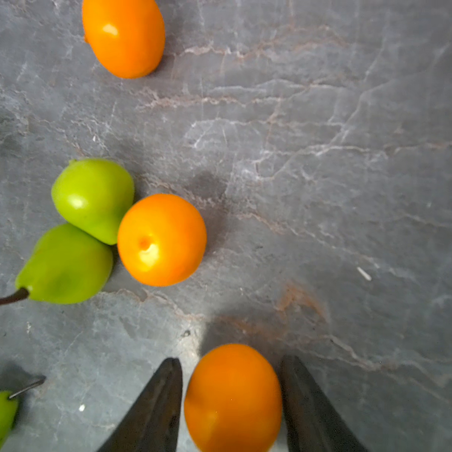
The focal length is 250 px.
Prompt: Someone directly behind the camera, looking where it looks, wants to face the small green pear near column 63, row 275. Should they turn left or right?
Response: left

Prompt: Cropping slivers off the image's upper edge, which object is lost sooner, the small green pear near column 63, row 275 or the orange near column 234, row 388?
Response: the small green pear

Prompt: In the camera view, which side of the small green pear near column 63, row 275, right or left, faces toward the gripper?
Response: right

